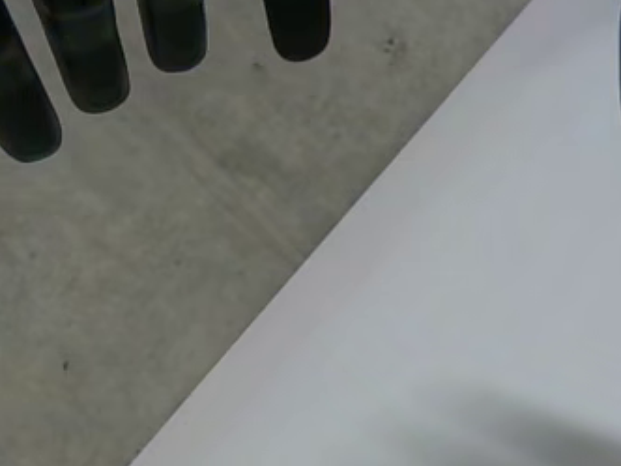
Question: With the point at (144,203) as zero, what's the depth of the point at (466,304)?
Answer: -26.6 cm

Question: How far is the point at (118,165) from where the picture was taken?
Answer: 63.9 cm

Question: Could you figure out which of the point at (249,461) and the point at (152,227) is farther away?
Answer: the point at (152,227)

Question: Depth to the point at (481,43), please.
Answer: 75.5 cm

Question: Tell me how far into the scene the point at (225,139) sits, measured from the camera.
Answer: 66.9 cm

